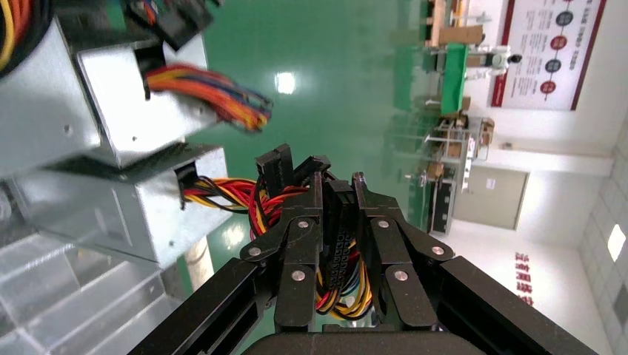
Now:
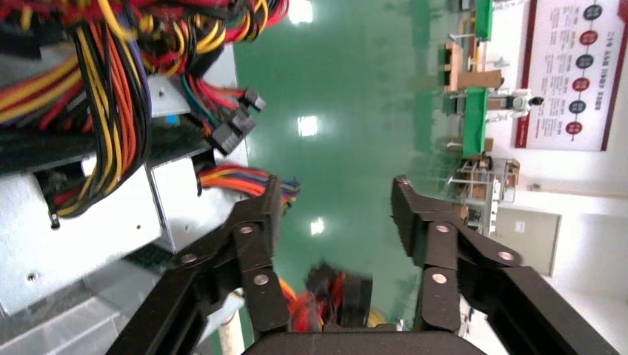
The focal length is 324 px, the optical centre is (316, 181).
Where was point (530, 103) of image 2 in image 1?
[509, 60]
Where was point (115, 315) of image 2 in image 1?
[66, 247]
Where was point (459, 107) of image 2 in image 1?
[439, 64]
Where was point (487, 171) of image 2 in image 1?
[463, 130]
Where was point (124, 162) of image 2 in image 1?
[18, 13]
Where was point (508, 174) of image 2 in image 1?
[483, 133]
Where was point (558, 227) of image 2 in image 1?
[525, 184]
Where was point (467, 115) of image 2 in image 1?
[447, 72]
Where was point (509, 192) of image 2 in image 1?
[483, 150]
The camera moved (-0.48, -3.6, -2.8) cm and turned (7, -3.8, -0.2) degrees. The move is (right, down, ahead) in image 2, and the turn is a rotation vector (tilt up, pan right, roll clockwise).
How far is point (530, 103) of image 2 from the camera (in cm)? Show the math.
Match in image 1: (509, 60)
Lens distortion: small
With the camera's turn undone = (509, 60) rotated by (-7, 3.8, 0.2) degrees = (532, 100)
Shift in y = 100 - 103 = -3 px, too small to triangulate
Depth: about 495.4 cm
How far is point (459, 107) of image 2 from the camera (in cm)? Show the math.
Match in image 1: (439, 64)
Lens distortion: small
With the camera's turn undone = (439, 64) rotated by (-7, 3.8, 0.2) degrees = (460, 105)
Shift in y = 105 - 107 = -2 px, too small to triangulate
Depth: about 494.7 cm
